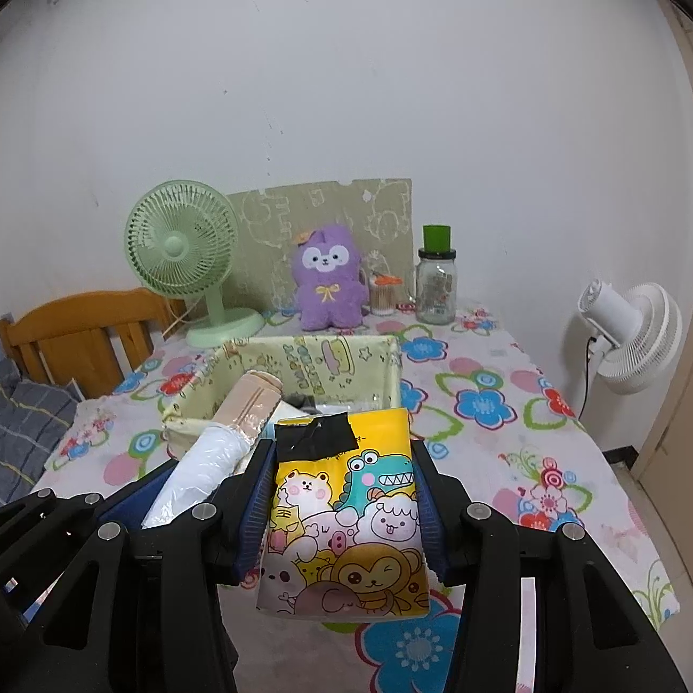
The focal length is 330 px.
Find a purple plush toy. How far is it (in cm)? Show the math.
Position in the image: (330, 294)
Opposite edges: (295, 282), (358, 274)
Span in pixels = √((358 − 295)² + (282 − 274)²) = 64 px
True span ≈ 12.3 cm
Depth = focal length × true span / span in pixels = 330 × 12.3 / 64 = 63.4 cm
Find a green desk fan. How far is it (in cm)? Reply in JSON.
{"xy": [182, 230], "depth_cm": 45.6}
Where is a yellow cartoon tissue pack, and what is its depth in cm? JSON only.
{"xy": [341, 547], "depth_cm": 8.6}
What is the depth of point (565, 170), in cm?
53.9
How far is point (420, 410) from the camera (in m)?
0.385
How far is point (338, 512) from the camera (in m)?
0.094
